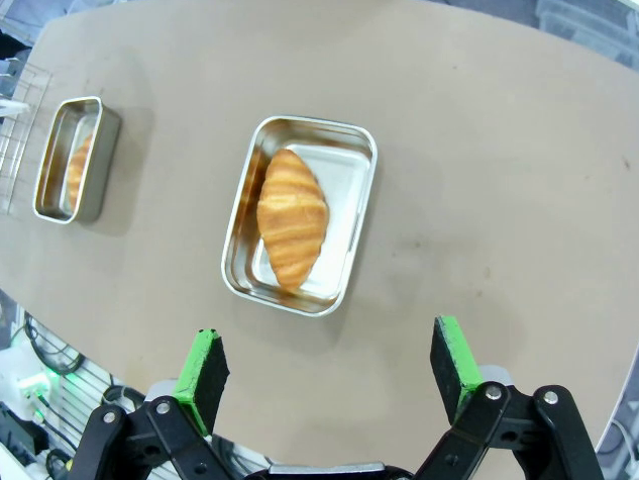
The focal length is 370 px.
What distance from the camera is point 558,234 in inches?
13.10

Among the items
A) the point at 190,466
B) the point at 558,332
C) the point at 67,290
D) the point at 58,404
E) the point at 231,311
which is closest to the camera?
the point at 190,466

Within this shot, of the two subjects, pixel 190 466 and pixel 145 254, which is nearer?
pixel 190 466

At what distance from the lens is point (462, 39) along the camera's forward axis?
14.45 inches

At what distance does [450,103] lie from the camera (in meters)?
0.368

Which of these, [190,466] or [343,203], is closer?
[190,466]

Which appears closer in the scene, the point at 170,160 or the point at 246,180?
the point at 246,180

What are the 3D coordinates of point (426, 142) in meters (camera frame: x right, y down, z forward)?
(0.114, -0.104, 0.372)

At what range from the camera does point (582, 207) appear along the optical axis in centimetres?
32.7

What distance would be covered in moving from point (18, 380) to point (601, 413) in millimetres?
1055

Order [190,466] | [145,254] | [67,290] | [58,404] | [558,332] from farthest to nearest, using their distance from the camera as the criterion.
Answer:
[58,404], [67,290], [145,254], [558,332], [190,466]

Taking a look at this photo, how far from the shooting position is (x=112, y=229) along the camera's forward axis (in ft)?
1.515

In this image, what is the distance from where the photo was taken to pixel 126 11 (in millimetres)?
500

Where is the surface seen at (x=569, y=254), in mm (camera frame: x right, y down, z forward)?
(267, 14, 328)

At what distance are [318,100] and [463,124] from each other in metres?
0.165

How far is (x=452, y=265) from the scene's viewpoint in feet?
1.176

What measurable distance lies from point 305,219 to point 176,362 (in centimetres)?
25.2

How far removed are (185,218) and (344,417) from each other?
0.301m

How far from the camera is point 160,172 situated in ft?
1.466

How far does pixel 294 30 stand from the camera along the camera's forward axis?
1.367ft

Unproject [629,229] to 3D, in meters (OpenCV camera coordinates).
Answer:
(0.351, -0.014, 0.310)

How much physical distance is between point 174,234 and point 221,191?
0.084m

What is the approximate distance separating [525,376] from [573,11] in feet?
5.009
